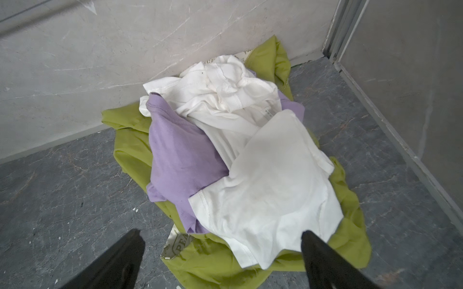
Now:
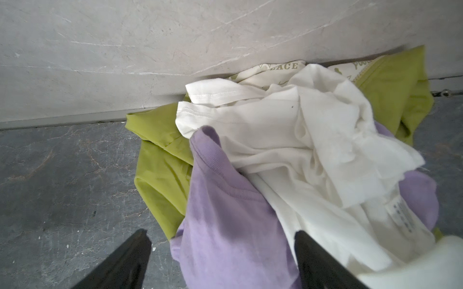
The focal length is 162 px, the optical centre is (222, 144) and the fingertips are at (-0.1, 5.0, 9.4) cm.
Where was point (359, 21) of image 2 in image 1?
[238, 27]
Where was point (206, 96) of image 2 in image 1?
[158, 89]
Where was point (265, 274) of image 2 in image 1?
[197, 155]
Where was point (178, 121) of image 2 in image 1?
[141, 108]
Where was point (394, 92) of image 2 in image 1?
[265, 61]
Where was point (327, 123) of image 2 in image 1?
[220, 75]
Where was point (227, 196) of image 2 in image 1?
[171, 123]
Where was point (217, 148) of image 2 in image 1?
[161, 99]
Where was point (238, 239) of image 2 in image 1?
[177, 138]
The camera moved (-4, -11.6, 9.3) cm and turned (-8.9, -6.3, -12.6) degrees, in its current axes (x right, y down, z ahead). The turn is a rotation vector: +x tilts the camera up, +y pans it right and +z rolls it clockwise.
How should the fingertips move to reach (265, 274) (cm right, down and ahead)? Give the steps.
Match in image 1: (197, 155)
Lens distortion: small
With the camera's turn undone = (197, 155) rotated by (8.9, 6.3, 12.6) degrees = (216, 126)
Shift in y = 126 - 274 = -148 px
Pixels from centre = 126 - 144 = -18 px
Depth = (focal length * move down - pixels from centre * move ahead) / shift = (162 * (-11.6) - (-18) * 9.3) / (-148) = (-1879.2 - (-167.4)) / (-148) = -1711.8 / (-148) = 11.6 cm
Right of the camera ~ 3.1 cm
Down from the camera ~ 8.7 cm
From the fingertips = (right, down, depth) - fingertips = (3.1, 8.7, 11.6) - (-0.1, 5.0, 9.4) = (3.2, 3.7, 2.2) cm
Is that point where the fingertips would close? no
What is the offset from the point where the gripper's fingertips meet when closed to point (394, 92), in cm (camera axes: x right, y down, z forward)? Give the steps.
Match in image 1: (265, 61)
Lens distortion: small
With the camera's turn undone = (265, 61) rotated by (8.9, 6.3, 12.6) degrees = (313, 37)
Shift in x = 313 - 394 = -81 px
Pixels from centre = 313 - 222 = 91 px
Depth = (focal length * move right - pixels from centre * move ahead) / shift = (162 * (-4) - 91 * 9.3) / (-81) = (-648 - 846.3) / (-81) = -1494.3 / (-81) = 18.4 cm
Right of the camera ~ 19.6 cm
Down from the camera ~ -5.6 cm
From the fingertips = (right, down, depth) - fingertips = (19.6, -5.6, 18.4) - (-0.1, 5.0, 9.4) = (19.7, -10.6, 9.0) cm
Is that point where the fingertips would close? no
